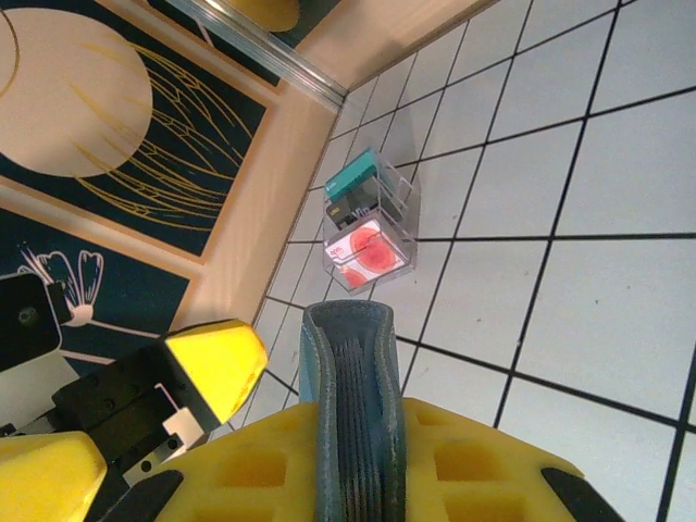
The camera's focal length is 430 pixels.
From where this photo was taken, how far away is the card holder located at (346, 359), in millimeters?
approx. 94 mm

From where this photo was taken, how far away is point (518, 387), in millimeters?
approx. 283 mm

From where this photo was taken, how far away is point (102, 210), in millimeters?
approx. 684 mm

